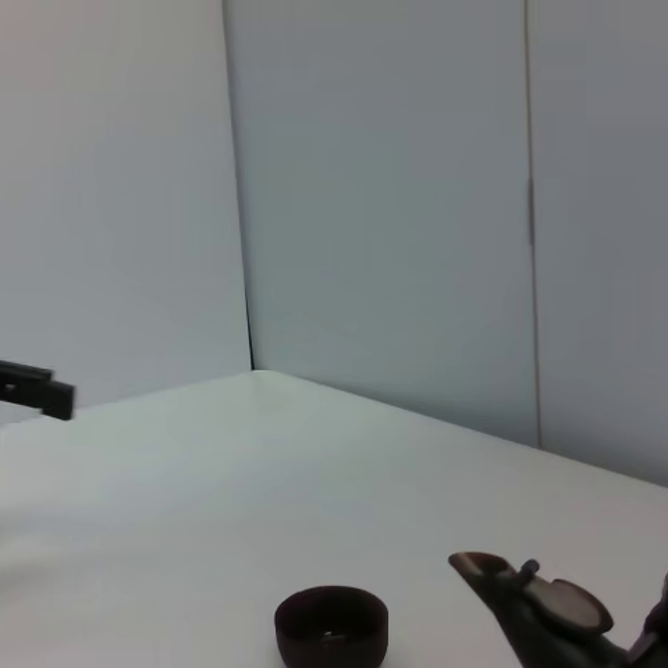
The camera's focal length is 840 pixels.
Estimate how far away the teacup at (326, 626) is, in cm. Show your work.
Real span ≈ 4.9 cm
Opposite edges: (276, 626), (387, 626)
Span in the image = 387 − 276 = 111 px
Depth = focal length × real span ÷ span in the image = 840 × 4.9 ÷ 111 = 37.1 cm
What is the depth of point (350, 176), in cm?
78.9
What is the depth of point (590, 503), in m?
0.542
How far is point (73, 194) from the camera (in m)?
0.850
